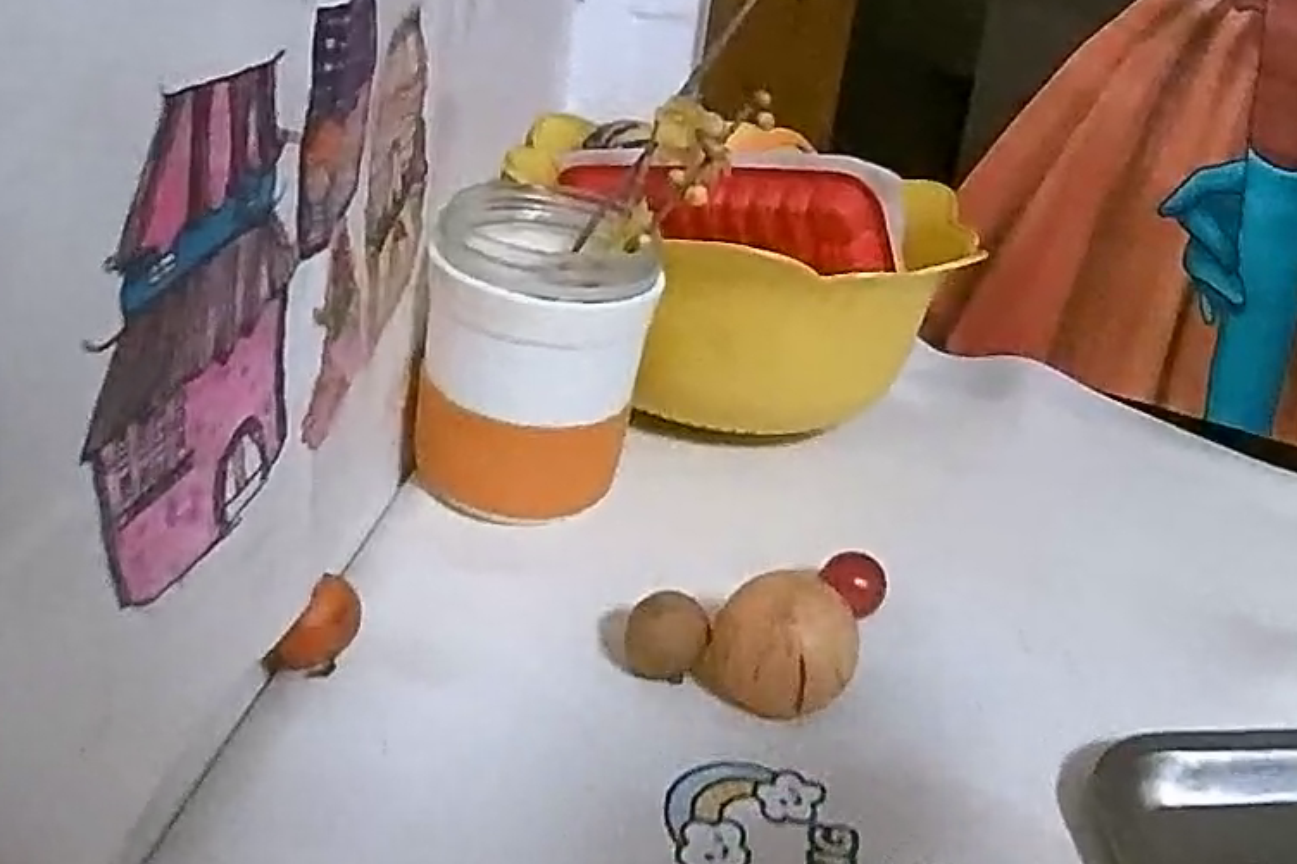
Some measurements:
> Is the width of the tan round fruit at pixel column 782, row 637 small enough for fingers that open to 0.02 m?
No.
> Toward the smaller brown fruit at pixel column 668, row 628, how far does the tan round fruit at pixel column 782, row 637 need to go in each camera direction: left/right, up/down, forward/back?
0.032 m to the left, 0.002 m up, 0.017 m forward.
